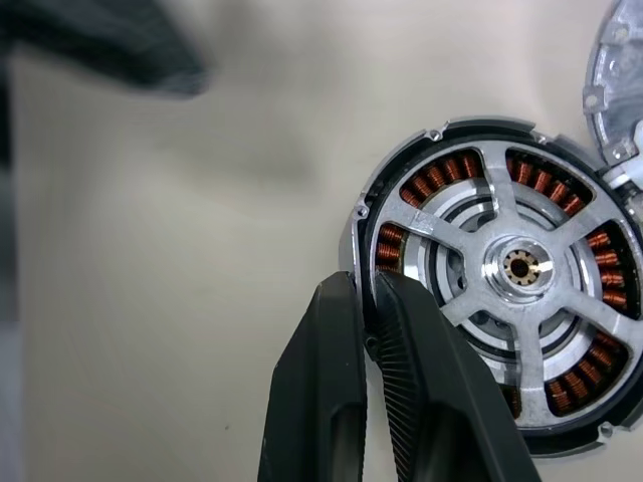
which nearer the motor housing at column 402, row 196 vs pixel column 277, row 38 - the motor housing at column 402, row 196
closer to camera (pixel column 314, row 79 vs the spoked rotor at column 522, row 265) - the spoked rotor at column 522, row 265
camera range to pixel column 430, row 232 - 10.3 cm
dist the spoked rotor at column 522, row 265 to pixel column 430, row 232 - 2.5 cm
